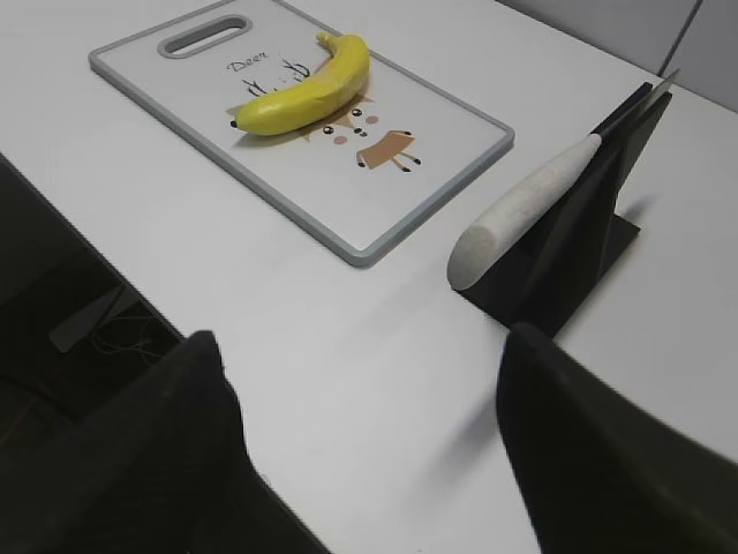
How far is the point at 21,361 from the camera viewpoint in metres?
1.118

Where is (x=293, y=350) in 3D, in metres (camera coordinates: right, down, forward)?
(-0.052, 0.063, 0.376)

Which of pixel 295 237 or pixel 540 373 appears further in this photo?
pixel 295 237

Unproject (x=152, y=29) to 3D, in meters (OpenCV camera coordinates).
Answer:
(-0.228, -0.236, 0.597)

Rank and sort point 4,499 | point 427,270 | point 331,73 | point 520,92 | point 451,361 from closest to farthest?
point 4,499 → point 451,361 → point 427,270 → point 331,73 → point 520,92

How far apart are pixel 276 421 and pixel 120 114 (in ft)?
1.082

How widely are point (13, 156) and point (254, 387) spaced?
0.299 m

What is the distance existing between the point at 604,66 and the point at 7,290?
3.863 feet

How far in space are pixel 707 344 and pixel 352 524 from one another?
279 mm

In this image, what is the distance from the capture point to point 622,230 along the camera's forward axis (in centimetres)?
46.5

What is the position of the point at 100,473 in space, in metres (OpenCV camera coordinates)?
(-0.034, 0.028, 0.072)

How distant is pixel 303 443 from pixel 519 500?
12.9 centimetres

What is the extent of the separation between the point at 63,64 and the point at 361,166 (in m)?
0.318

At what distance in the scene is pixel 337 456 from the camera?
335 millimetres

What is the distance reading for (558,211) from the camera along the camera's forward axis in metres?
0.318

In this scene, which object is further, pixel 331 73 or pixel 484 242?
pixel 331 73

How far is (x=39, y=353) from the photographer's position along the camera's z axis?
113.1 cm

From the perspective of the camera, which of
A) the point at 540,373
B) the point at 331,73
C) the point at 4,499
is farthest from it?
the point at 331,73

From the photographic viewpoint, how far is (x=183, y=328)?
38.0 cm

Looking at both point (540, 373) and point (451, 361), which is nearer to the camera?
point (540, 373)

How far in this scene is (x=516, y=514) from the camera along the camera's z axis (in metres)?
0.322

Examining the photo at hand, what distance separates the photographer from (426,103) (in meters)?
0.551

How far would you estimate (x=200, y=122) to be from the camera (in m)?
0.508
